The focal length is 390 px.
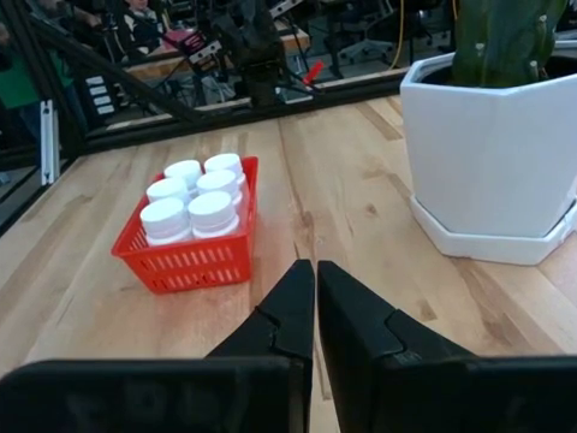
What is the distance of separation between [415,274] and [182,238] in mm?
188

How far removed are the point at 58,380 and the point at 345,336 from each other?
5.4 centimetres

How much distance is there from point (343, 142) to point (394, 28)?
443.0 centimetres

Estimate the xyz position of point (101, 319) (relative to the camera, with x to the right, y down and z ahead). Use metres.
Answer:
(-0.158, 0.087, 0.328)

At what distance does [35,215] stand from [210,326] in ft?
1.224

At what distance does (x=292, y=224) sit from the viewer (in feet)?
1.322

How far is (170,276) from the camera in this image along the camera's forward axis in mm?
323

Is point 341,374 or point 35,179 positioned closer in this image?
point 341,374

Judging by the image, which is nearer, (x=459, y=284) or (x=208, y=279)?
(x=459, y=284)

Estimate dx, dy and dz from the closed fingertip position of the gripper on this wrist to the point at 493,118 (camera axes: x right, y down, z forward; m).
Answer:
(0.116, -0.078, 0.130)

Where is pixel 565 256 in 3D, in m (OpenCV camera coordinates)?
(0.212, 0.031, 0.298)

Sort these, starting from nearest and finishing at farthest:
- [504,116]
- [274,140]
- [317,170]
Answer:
[504,116] → [317,170] → [274,140]

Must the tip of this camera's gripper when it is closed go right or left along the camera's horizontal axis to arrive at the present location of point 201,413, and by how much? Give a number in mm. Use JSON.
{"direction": "left", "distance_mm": 17}

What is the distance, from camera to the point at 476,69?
26.6cm

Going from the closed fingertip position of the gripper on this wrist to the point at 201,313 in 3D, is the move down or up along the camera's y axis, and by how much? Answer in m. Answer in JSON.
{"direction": "down", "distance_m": 0.060}

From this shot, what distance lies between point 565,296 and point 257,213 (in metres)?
0.285

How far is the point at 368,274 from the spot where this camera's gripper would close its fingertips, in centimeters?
22.0

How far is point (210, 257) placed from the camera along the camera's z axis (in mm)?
312

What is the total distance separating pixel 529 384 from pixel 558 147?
0.268 m

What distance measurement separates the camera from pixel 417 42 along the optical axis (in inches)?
182.74

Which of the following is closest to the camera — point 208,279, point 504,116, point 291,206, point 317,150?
point 504,116

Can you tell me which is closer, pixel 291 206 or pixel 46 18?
pixel 291 206

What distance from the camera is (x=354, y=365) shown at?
0.072 metres

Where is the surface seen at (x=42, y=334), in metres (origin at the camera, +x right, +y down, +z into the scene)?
(-0.206, 0.099, 0.323)

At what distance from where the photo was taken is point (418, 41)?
4629 mm

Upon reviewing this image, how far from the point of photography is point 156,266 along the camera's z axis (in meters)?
0.313

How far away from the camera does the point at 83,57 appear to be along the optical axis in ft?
2.169
